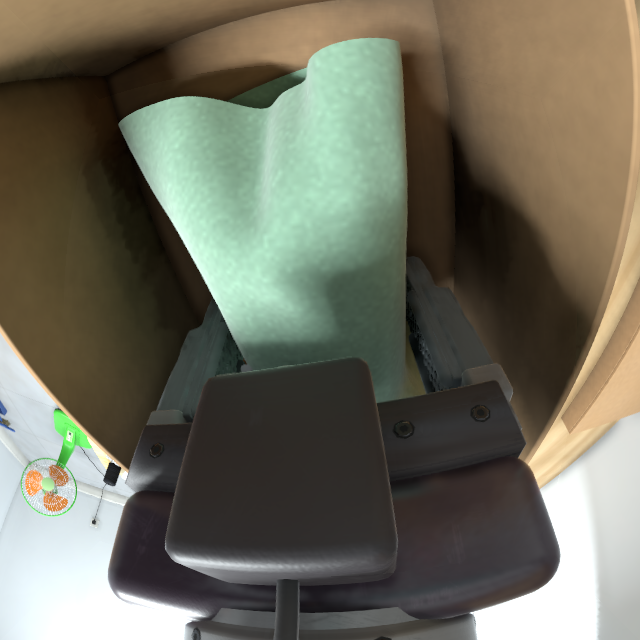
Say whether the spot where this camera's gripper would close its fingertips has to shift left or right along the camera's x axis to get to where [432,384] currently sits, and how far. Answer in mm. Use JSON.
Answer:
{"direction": "right", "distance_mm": 42}

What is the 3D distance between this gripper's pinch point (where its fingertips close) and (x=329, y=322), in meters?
0.072

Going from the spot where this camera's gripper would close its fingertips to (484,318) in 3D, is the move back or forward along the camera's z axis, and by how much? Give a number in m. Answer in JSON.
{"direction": "back", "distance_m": 0.031}

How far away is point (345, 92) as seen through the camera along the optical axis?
5.8 centimetres

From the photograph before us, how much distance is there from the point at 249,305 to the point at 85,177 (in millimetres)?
81

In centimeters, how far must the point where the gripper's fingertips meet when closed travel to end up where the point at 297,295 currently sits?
7.8

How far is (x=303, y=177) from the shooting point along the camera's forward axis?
2.63 inches

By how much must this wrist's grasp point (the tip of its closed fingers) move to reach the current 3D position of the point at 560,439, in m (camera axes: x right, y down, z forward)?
(0.283, 0.151, 0.135)

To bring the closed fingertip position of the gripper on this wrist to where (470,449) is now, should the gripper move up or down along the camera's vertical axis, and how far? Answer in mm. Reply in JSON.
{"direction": "down", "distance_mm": 38}

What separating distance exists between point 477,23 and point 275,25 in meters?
0.074

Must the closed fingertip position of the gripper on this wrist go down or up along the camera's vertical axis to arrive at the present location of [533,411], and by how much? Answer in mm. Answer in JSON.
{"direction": "down", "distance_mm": 42}

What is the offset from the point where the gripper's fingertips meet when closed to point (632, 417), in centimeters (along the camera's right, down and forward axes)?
(40.8, 13.8, 11.5)

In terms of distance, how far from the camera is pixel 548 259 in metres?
0.072

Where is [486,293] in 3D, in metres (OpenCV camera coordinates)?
(0.068, -0.011, 0.121)

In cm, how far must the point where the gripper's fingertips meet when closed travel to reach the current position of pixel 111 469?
176.1

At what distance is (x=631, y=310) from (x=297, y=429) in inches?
10.90

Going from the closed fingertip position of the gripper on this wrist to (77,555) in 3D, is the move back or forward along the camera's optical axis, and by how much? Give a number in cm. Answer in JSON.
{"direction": "forward", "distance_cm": 159.0}

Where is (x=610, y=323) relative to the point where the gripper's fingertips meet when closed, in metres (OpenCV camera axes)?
(0.232, 0.014, 0.030)

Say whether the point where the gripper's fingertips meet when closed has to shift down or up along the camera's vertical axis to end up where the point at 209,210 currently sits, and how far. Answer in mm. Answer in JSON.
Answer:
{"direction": "up", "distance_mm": 17}

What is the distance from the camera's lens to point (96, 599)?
1.516 meters
